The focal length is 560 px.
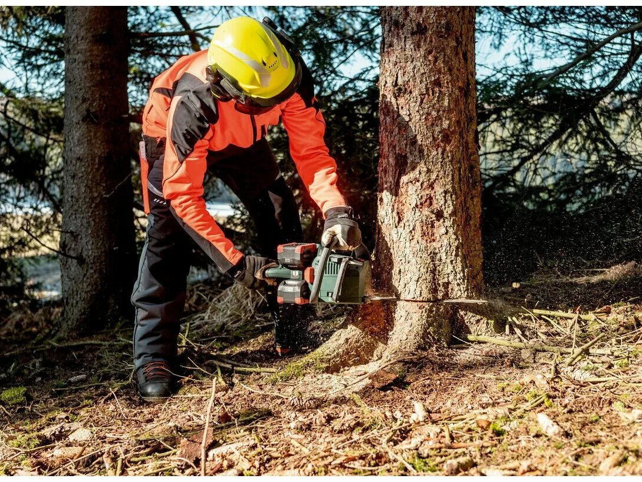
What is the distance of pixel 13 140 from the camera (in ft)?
18.6

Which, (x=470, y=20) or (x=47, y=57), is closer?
(x=470, y=20)

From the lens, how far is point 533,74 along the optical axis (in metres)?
4.05

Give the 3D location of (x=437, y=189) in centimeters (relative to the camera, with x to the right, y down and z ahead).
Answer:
(65, -29, 313)

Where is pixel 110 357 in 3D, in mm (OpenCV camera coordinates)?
(-1528, 845, 4027)

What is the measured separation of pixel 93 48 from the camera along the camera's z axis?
4571mm

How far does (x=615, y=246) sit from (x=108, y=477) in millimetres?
3935

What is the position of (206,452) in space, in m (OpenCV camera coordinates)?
(-0.51, 0.94, 2.47)

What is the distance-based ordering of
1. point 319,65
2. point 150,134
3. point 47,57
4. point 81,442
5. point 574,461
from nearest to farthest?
point 574,461
point 81,442
point 150,134
point 319,65
point 47,57

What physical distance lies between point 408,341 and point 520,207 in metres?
1.86

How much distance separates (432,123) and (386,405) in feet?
5.05

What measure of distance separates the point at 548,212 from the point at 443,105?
1.87 meters

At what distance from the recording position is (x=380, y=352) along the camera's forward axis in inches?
129

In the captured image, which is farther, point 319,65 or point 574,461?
point 319,65

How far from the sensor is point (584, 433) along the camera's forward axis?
86.6 inches

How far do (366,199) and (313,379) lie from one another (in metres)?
1.85

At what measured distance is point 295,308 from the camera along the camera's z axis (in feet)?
12.9

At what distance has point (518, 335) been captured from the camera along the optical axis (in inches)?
127

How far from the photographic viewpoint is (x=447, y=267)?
10.5ft

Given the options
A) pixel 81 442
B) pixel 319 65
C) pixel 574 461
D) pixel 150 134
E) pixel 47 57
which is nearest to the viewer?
pixel 574 461

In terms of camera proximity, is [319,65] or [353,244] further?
[319,65]

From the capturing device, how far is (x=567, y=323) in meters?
3.35

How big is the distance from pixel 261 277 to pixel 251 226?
201 centimetres
